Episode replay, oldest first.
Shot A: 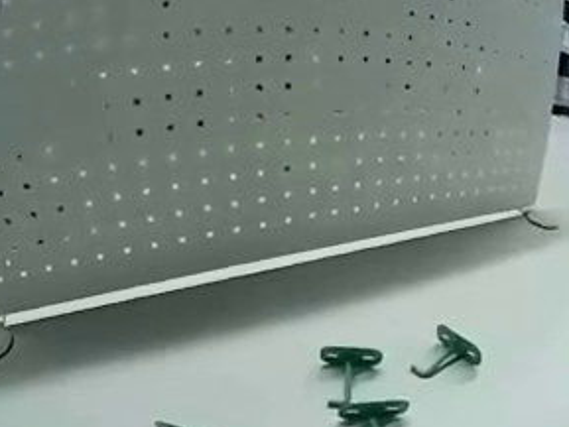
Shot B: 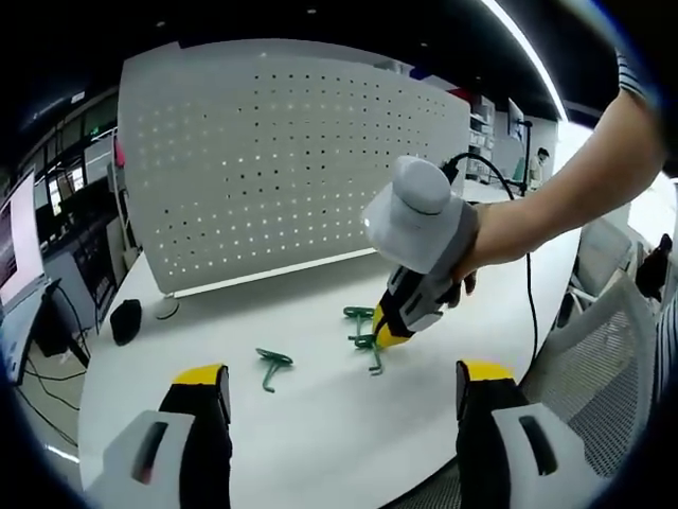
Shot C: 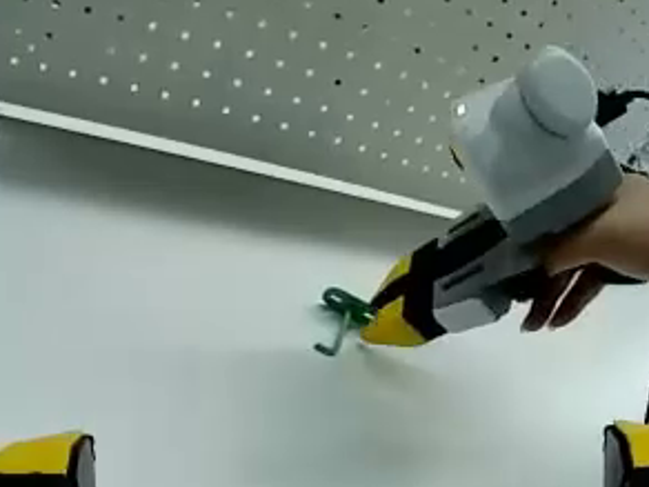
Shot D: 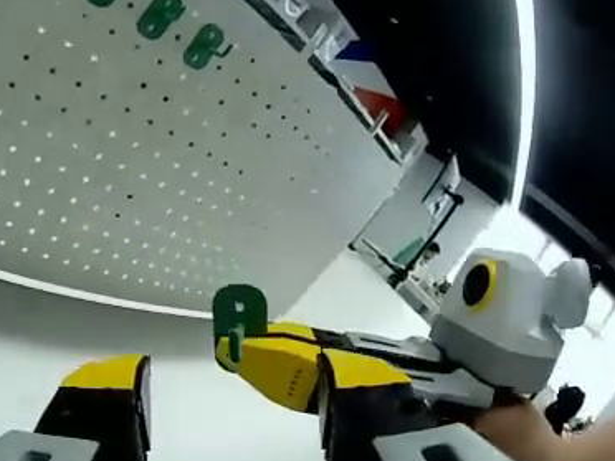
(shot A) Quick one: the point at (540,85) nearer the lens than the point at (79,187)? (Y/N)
N
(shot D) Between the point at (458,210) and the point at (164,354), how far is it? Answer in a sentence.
The distance of the point at (164,354) from the point at (458,210) is about 553.9 cm.
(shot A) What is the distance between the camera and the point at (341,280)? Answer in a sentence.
In camera coordinates, the point at (341,280) has a depth of 39.5 cm.
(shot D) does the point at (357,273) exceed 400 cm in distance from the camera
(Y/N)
N
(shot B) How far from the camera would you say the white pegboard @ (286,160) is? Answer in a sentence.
The image puts the white pegboard @ (286,160) at a depth of 31.0 cm.
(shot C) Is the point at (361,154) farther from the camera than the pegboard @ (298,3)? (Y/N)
Y
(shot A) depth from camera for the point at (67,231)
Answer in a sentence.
Seen from the camera, the point at (67,231) lies at a depth of 32.9 cm.
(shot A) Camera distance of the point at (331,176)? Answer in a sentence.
The distance from the camera to the point at (331,176) is 40.7 cm.
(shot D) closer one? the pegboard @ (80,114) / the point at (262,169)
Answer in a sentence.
Between the pegboard @ (80,114) and the point at (262,169), the lens is nearest to the pegboard @ (80,114).
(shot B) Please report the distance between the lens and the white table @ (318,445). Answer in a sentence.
The white table @ (318,445) sits 15.0 cm from the camera.
